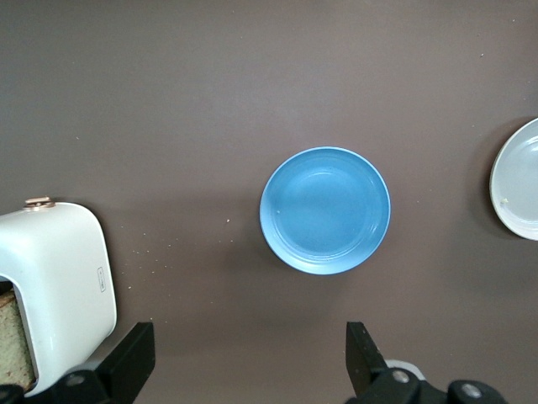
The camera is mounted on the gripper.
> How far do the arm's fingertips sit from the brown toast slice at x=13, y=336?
Approx. 35.7 centimeters.
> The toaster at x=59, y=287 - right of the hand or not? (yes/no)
No.
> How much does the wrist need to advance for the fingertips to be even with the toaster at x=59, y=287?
Approx. 22.3 centimeters.
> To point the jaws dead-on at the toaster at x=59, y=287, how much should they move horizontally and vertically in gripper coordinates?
24.8 centimeters to the left; 5.7 centimeters down.
